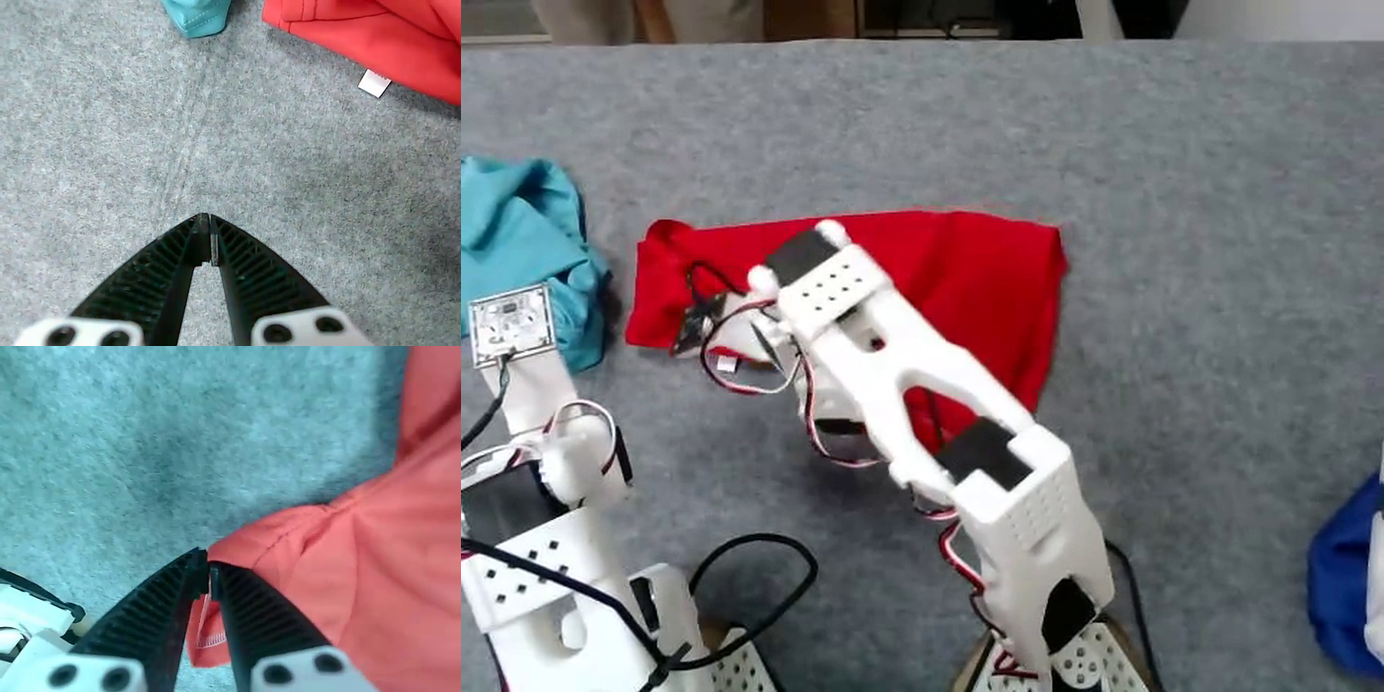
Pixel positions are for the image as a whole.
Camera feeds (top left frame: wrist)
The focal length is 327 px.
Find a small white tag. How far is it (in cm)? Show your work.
Location: (373, 83)
Edge pixels: (362, 78), (385, 89)
Span in the image = sqrt((385 - 362)^2 + (89 - 78)^2) = 25 px
Real span: about 1.5 cm
Distance = focal length * real span / span in the image = 327 * 1.5 / 25 = 19.6 cm
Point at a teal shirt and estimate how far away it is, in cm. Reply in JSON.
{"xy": [196, 14], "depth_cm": 18.2}
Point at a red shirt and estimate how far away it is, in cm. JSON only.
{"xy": [375, 36], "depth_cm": 17.8}
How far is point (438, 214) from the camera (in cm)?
19.6
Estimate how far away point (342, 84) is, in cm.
19.7
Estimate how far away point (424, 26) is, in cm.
17.2
